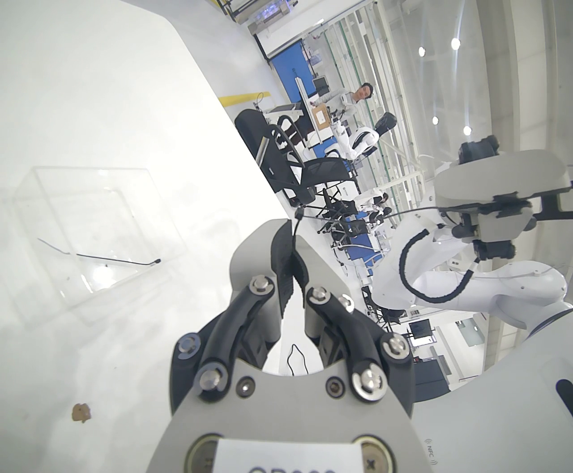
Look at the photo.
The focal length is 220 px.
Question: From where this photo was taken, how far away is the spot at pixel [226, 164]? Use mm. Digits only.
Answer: 444

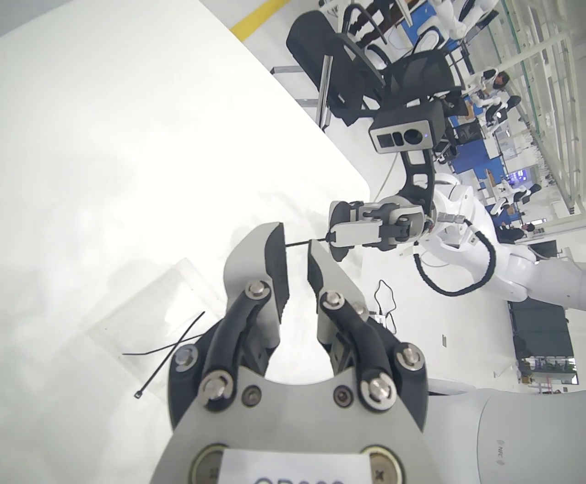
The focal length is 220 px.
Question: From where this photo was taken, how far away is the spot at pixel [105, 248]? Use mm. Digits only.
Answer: 198

